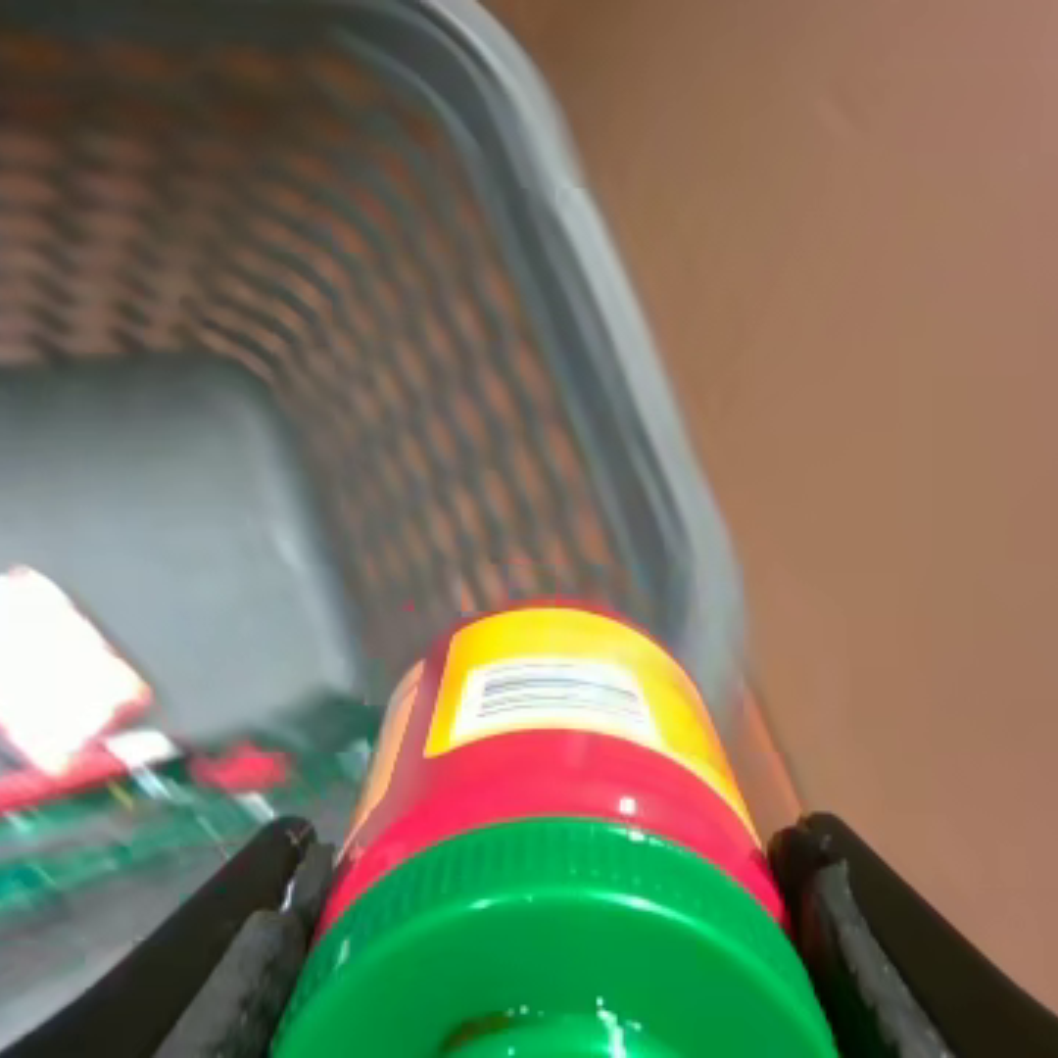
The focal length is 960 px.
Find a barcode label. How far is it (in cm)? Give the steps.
Pixel: (527, 692)
Edges: (462, 700), (645, 700)
Size in the image = 645 - 462 = 183 px
Actual size: about 1.8 cm
Distance from the camera = focal length * actual size / size in the image = 960 * 1.8 / 183 = 9.4 cm
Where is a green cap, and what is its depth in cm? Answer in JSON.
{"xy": [551, 941], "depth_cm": 6.0}
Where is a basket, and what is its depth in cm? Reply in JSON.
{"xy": [154, 260], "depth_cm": 42.2}
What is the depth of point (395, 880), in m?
0.07
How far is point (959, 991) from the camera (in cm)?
6.0
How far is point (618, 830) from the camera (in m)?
0.07
